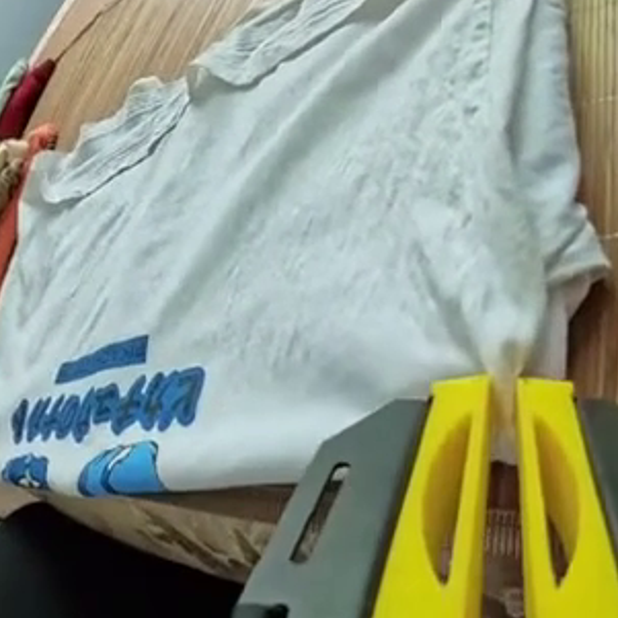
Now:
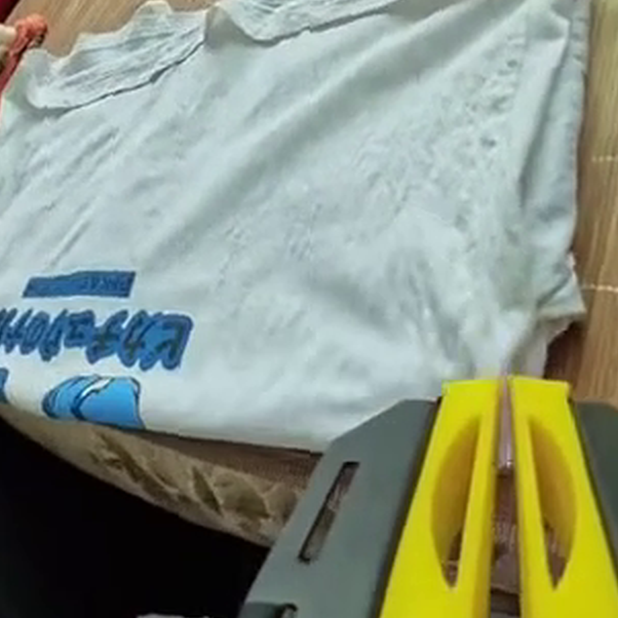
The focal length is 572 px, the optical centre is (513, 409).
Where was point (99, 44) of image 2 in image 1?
[100, 131]
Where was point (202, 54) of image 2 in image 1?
[190, 113]
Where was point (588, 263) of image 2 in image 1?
[605, 211]
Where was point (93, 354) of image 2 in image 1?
[118, 425]
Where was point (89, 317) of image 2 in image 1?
[113, 389]
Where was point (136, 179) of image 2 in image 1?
[143, 247]
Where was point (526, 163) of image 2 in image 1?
[511, 116]
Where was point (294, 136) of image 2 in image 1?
[282, 164]
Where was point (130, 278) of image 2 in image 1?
[144, 342]
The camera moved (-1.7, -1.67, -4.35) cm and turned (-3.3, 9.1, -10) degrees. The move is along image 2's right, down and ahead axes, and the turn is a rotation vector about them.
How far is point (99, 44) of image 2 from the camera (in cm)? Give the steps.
In image 1: (100, 131)
Lens distortion: too large to triangulate
Depth ≈ 40.8 cm
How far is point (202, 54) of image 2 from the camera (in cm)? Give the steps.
In image 1: (190, 113)
Lens distortion: too large to triangulate
Depth ≈ 35.2 cm
